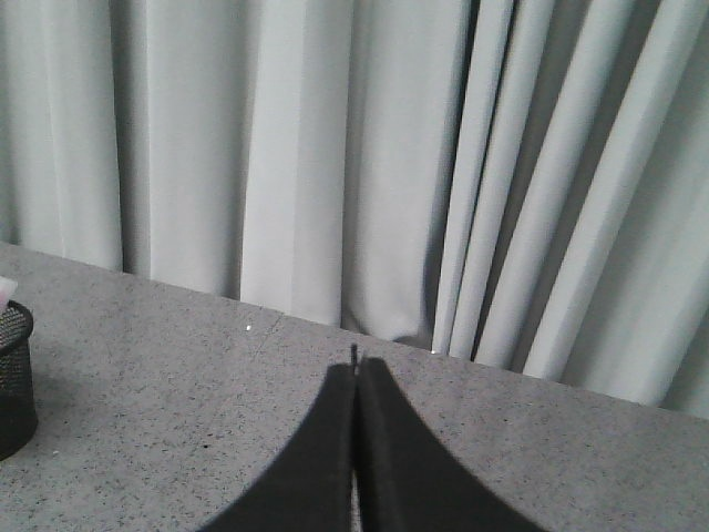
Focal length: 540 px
Is point (38, 515) nearer to the camera than point (161, 133), or the other way round? Point (38, 515).
Is point (277, 252) nearer to the camera than point (494, 459), or the other way round? Point (494, 459).
depth from camera for point (20, 145)
Use mm. Roughly is fine. 676 mm.
depth from camera for point (153, 180)
Use mm. Roughly is fine. 617 mm.
the depth at point (212, 181)? Use mm. Roughly is fine. 623 mm.
Q: distance between point (153, 180) and point (161, 133)? Use mm. Roughly is fine. 56 mm.
